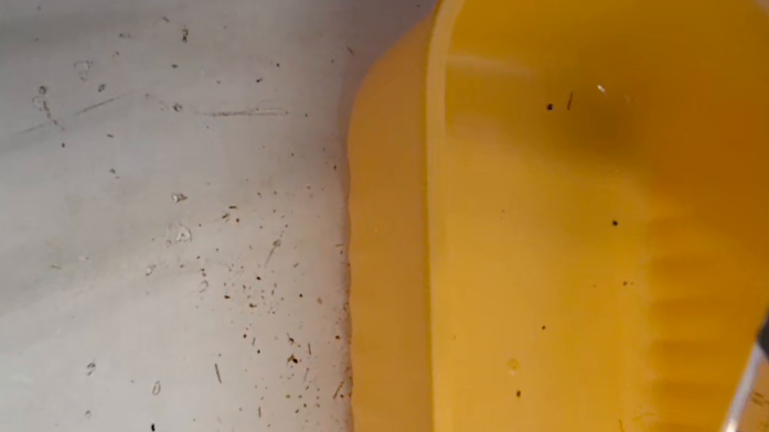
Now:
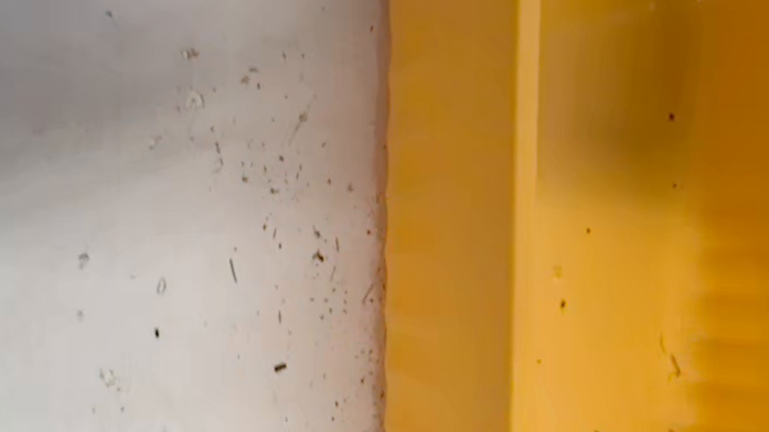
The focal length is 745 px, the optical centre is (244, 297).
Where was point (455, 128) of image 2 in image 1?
[392, 255]
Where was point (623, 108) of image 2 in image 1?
[570, 220]
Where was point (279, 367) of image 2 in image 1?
out of view
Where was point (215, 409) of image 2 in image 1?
out of view
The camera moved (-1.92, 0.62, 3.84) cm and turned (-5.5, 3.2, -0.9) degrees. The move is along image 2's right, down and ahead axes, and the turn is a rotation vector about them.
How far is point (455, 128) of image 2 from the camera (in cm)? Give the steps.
In image 1: (392, 255)
Lens distortion: small, but non-square pixels can throw off triangulation
Depth by eye ≈ 17.7 cm
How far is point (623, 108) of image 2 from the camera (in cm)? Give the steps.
In image 1: (570, 220)
Lens distortion: small, but non-square pixels can throw off triangulation
Depth by eye ≈ 25.7 cm
